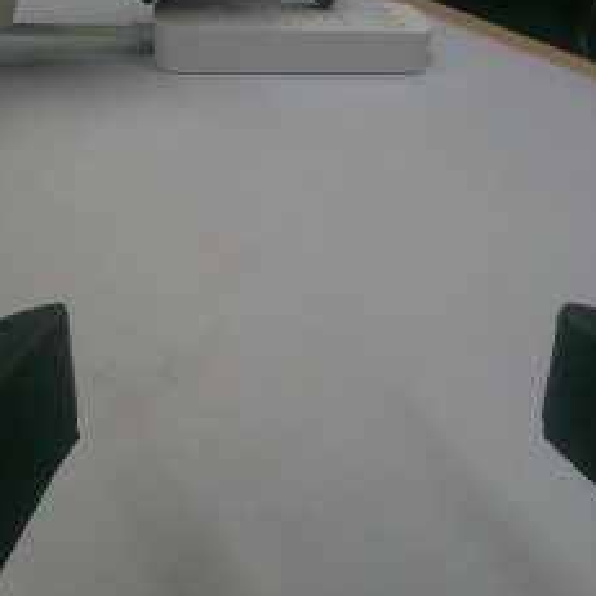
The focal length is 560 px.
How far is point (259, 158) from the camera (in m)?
0.31
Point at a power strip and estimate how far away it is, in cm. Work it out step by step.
Position in the image: (218, 34)
Edge pixels: (156, 34), (429, 34)
Apparent span = 429 − 156 = 273 px
Actual span ≈ 19.2 cm
Distance = focal length × actual span ÷ apparent span = 560 × 19.2 ÷ 273 = 39.4 cm
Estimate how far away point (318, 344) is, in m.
0.21
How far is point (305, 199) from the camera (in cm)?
28.5
